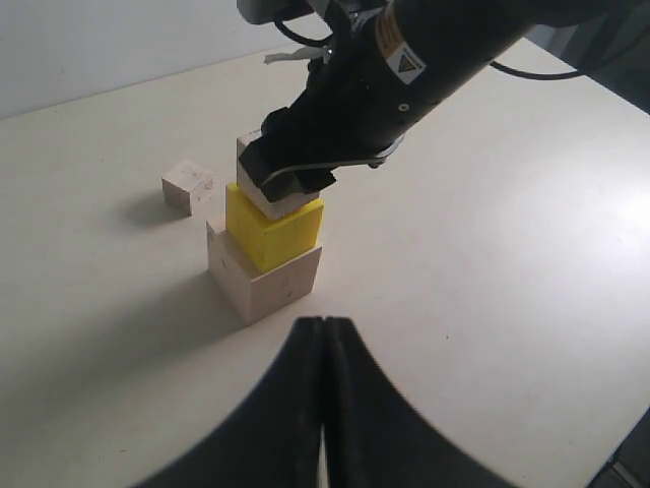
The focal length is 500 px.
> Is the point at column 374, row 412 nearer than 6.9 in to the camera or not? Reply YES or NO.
YES
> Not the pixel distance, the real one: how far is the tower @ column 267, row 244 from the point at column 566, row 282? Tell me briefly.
Around 14.6 in, point to point.
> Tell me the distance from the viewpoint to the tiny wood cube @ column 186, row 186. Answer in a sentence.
The camera is 21.5 in from the tiny wood cube @ column 186, row 186.
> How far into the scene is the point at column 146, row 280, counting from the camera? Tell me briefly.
Estimated at 19.9 in.
